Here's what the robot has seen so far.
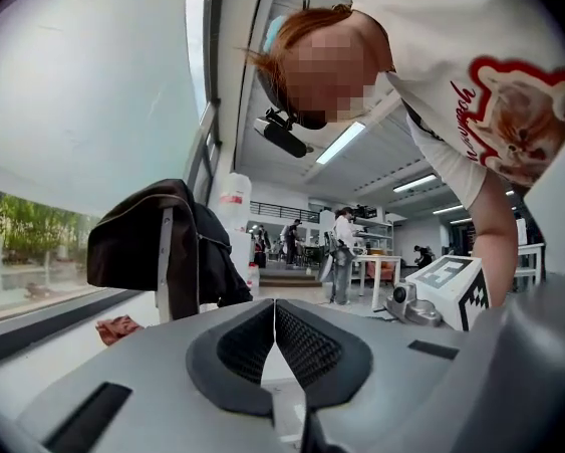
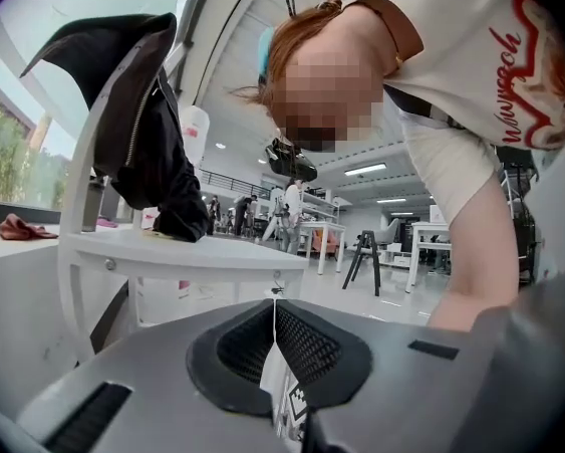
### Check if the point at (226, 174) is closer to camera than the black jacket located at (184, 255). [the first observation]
No.

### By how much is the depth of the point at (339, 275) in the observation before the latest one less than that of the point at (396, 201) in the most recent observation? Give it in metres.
3.24 m.

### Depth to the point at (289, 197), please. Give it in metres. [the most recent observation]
2.58 m.

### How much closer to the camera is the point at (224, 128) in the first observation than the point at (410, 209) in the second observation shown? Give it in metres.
3.28 m.

